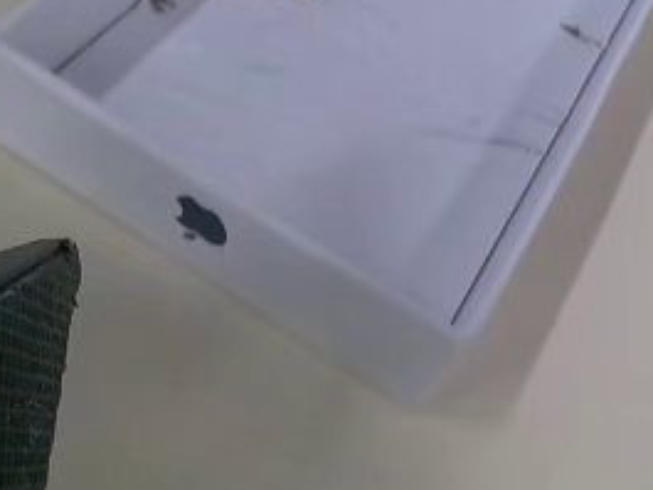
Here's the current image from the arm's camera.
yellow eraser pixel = can't see any yellow eraser
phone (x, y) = phone not visible
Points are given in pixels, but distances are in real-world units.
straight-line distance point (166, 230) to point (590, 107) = 100 mm
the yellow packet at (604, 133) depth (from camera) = no yellow packet in this image
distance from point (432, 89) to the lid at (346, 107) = 24 mm
